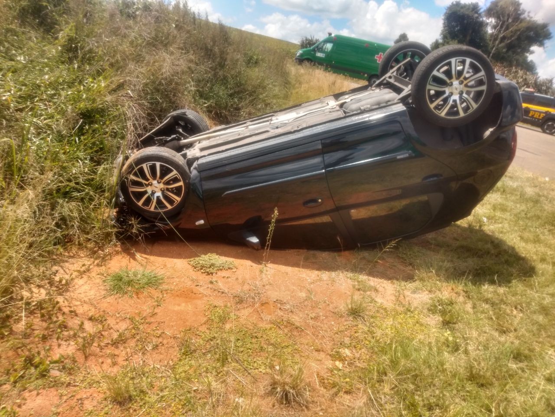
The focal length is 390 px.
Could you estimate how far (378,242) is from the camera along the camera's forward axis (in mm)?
4020

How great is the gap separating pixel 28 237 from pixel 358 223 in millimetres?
2804

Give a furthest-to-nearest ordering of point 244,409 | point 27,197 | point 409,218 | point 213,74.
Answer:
point 213,74
point 409,218
point 27,197
point 244,409

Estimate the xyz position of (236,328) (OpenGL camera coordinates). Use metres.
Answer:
(-0.29, -0.84, -2.76)

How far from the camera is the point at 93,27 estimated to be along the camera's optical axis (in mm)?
6328

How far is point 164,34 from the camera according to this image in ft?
25.3

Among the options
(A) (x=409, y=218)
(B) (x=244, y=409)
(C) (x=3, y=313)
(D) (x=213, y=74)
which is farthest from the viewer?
(D) (x=213, y=74)

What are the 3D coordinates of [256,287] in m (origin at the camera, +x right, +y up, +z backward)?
(-0.18, -0.66, -3.26)

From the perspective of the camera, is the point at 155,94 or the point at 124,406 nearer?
the point at 124,406

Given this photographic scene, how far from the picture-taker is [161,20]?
8.06m

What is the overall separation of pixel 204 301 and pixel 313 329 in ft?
2.85

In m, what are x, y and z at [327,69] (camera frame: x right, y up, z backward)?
(2.51, 6.93, -19.58)

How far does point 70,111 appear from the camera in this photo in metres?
4.05

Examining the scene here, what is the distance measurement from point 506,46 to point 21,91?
122 ft

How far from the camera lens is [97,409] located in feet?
6.78

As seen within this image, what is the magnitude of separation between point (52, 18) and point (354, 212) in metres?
6.09

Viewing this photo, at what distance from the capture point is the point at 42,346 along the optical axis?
2395 mm

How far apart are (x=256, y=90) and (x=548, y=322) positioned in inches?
297

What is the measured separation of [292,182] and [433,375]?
1.87m

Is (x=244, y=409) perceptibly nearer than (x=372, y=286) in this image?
Yes

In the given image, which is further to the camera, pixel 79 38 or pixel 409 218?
pixel 79 38

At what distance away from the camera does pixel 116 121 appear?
4.50 m

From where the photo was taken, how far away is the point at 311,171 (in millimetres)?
3498
